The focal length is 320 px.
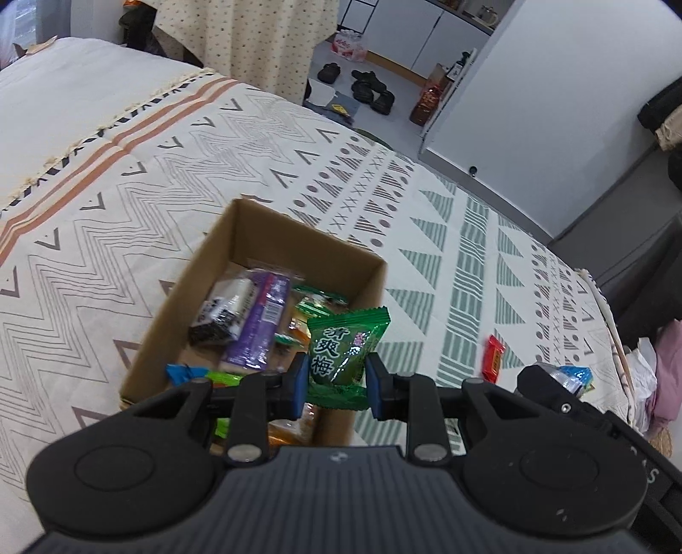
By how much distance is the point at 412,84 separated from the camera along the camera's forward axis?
2.107 metres

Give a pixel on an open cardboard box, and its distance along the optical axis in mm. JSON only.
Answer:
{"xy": [205, 272], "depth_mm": 261}

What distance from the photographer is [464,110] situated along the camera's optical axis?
1.244 metres

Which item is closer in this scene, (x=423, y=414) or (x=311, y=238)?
(x=423, y=414)

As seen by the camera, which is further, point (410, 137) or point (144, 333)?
point (410, 137)

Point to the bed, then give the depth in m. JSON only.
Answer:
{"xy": [128, 178], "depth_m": 0.360}

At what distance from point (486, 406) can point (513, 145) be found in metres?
1.596

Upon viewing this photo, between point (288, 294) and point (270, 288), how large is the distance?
0.020m

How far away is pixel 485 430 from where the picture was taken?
0.216 ft

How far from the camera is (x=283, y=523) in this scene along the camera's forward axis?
41mm

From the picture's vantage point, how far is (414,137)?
1611 millimetres

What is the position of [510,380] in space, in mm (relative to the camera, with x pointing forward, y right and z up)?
(396, 251, -140)

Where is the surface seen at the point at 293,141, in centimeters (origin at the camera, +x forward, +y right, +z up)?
(51.6, -7.7, 25.0)

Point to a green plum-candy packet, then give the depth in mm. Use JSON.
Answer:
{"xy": [345, 350], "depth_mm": 142}

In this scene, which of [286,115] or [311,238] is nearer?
[311,238]

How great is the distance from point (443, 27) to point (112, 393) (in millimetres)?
2729

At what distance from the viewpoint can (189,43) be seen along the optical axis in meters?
0.562

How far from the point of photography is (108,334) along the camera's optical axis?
0.828 ft

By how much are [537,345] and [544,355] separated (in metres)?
0.030

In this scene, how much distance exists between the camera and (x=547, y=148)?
46.46 inches
